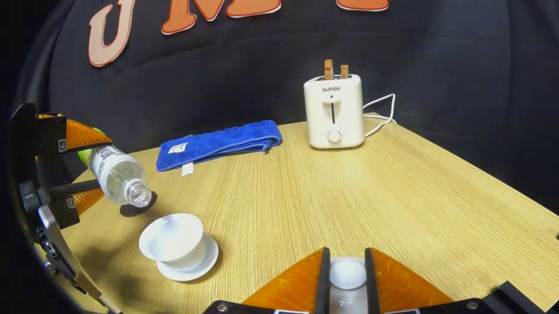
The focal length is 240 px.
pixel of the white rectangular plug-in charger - No white rectangular plug-in charger visible.
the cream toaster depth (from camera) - 48.4 cm.
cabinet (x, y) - Not found.
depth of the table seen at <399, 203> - 28.8 cm.
